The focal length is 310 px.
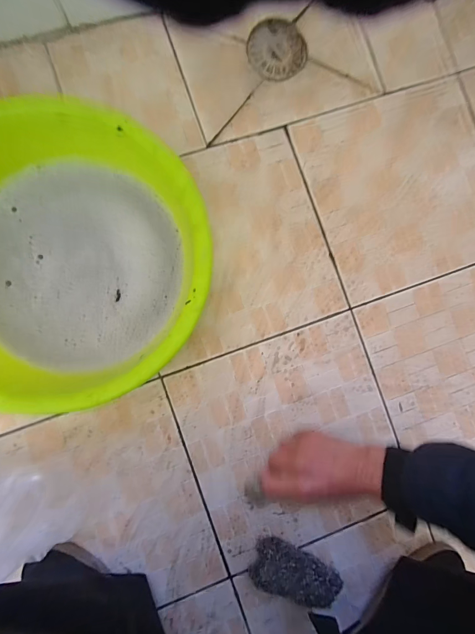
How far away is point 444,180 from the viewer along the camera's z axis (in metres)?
0.50

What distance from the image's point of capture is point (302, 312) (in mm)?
470

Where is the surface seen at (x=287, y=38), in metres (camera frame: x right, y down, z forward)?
(0.082, -0.456, 0.505)

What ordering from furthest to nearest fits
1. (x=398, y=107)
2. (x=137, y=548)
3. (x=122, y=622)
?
(x=398, y=107) → (x=137, y=548) → (x=122, y=622)

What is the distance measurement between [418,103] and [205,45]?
353 mm

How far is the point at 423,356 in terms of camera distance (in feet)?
1.60

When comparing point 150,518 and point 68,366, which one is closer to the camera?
point 68,366

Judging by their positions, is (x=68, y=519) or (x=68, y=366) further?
(x=68, y=366)

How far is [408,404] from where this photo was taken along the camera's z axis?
483 mm

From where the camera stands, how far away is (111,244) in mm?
414

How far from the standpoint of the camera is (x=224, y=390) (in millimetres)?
457

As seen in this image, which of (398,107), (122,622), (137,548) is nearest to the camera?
(122,622)

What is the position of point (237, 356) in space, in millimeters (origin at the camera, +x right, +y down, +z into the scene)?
(0, 59, 461)

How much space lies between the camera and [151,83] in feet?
1.54

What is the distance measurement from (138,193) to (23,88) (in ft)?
0.83

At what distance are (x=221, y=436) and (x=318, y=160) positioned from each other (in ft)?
1.47

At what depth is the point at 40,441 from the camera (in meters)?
0.43

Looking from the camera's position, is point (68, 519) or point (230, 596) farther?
point (230, 596)

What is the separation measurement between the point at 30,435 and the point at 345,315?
49.0 cm

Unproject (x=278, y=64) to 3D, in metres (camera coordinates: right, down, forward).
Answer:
(0.066, -0.410, 0.500)

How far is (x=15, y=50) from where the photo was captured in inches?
17.97

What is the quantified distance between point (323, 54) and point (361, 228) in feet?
0.97

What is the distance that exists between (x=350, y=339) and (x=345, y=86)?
0.41 metres
